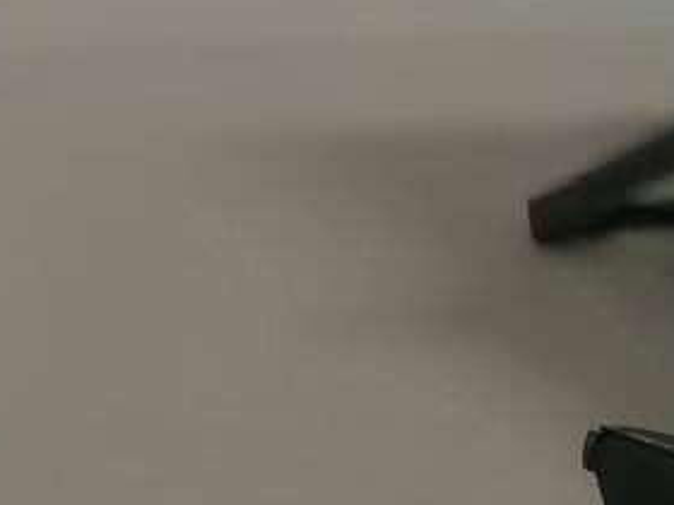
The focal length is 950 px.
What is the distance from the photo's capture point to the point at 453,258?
0.242 m

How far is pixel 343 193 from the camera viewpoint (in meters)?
0.260

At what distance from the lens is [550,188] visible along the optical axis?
0.247m

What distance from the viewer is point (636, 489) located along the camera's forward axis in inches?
3.77

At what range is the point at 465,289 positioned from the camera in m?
0.233

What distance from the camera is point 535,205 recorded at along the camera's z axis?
0.250 meters
